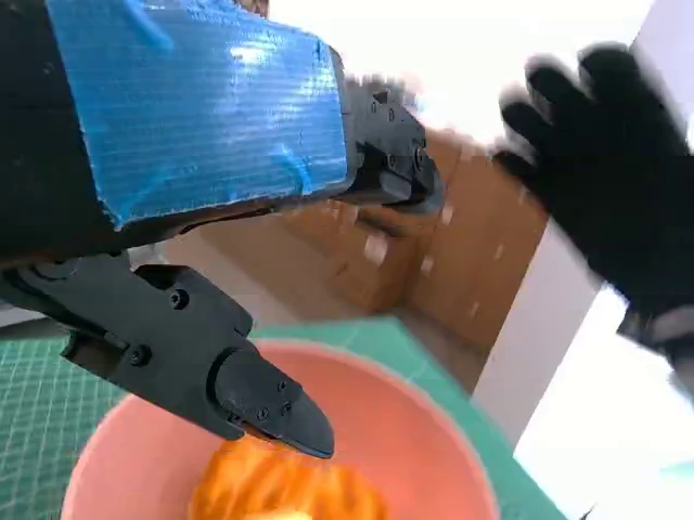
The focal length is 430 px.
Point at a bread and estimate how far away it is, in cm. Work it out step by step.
Pixel: (277, 489)
Edge pixels: (201, 478), (365, 478)
Size in the image = 365 − 201 = 164 px
Physical size ≈ 9.1 cm
Distance = focal length × physical size / size in the image = 430 × 9.1 / 164 = 23.9 cm
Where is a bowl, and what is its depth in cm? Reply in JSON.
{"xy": [434, 434], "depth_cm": 25.8}
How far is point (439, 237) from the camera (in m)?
1.733
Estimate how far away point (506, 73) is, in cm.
163.6
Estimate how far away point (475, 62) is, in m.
1.695
